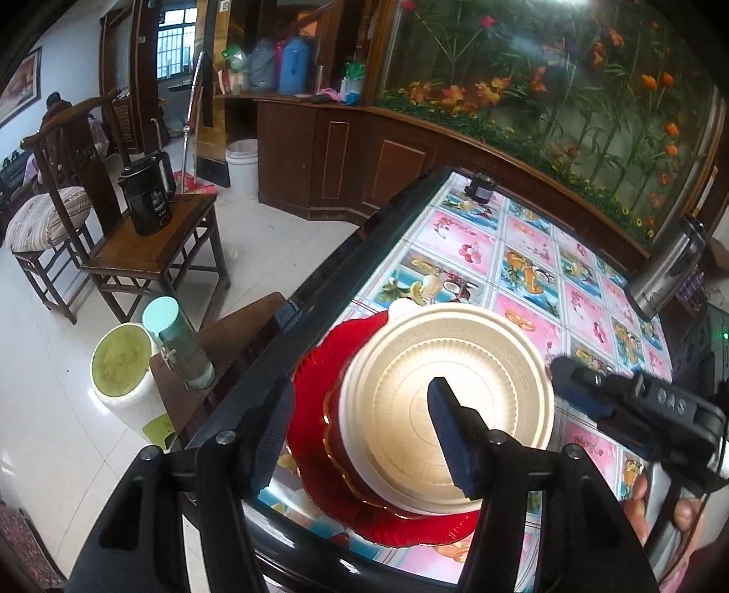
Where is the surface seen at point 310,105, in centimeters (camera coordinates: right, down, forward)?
(-24.9, -99.7, 109.7)

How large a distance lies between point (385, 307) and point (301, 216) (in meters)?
1.460

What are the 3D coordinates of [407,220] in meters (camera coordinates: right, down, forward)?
(0.077, -0.148, 0.447)

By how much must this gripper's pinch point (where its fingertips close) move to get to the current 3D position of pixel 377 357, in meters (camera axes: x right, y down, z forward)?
(0.011, -0.005, 0.041)

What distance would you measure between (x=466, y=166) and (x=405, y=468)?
136.4 centimetres

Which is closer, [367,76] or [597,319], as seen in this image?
[597,319]

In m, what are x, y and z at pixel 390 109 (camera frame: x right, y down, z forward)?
(0.147, -0.998, 1.147)

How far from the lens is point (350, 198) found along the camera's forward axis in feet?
5.175

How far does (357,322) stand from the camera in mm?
254

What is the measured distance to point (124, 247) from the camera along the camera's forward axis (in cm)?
64.5

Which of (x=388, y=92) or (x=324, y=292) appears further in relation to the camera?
(x=388, y=92)

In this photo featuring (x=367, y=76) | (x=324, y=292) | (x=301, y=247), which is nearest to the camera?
(x=324, y=292)

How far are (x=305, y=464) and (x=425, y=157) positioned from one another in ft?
4.602

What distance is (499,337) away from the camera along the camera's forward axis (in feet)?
0.610

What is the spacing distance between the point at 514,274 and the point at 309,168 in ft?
4.234

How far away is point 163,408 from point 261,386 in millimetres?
622

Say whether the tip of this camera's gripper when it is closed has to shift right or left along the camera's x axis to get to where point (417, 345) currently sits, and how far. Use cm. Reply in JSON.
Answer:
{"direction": "right", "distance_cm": 3.9}

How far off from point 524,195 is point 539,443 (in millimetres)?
1332

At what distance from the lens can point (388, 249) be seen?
0.388 meters

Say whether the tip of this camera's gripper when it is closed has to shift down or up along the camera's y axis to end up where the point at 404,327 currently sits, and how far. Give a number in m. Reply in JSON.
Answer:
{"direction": "up", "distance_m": 0.023}

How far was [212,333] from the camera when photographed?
1.780 ft

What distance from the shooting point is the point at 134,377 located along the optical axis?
1.730 feet

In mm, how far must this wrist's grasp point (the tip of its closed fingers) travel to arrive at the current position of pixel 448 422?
51

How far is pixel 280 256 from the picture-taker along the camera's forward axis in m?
1.397

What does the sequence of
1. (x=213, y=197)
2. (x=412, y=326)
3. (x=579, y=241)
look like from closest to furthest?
(x=412, y=326)
(x=579, y=241)
(x=213, y=197)

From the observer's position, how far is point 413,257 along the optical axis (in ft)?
1.266

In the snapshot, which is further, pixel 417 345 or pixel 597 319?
pixel 597 319
